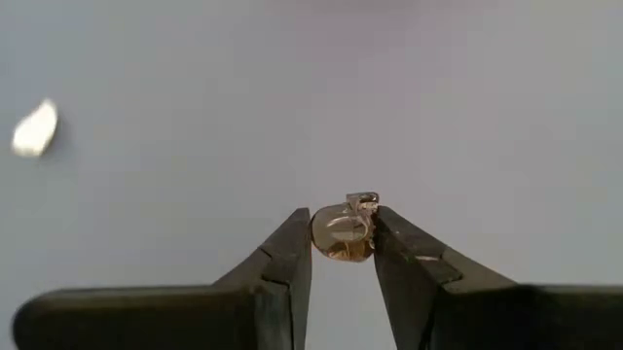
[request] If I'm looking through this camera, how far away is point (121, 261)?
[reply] About 0.180 m.
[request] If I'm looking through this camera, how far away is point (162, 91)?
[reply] About 0.205 m.
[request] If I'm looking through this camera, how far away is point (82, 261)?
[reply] About 0.177 m.
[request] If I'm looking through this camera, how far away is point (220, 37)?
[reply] About 0.218 m.
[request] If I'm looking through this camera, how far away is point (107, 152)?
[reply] About 0.192 m.
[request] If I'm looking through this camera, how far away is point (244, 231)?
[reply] About 0.192 m.
